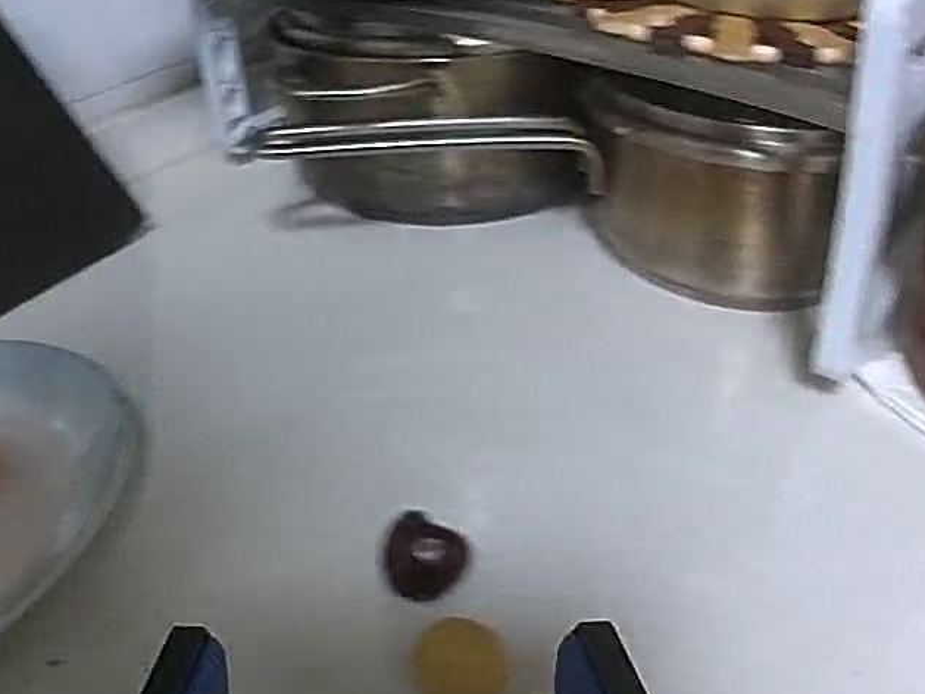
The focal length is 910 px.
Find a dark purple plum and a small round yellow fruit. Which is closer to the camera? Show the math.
Dark purple plum: pixel (424, 556), depth ≈ 27.9 cm
Small round yellow fruit: pixel (458, 663), depth ≈ 24.8 cm
Comparison: 24.8 < 27.9
Closer: small round yellow fruit
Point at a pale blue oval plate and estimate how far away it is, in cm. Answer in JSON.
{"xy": [68, 413], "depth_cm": 36.3}
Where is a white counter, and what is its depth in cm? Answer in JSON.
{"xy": [891, 649], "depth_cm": 25.0}
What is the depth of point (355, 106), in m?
0.435
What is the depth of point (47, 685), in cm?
27.3
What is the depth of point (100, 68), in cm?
53.8
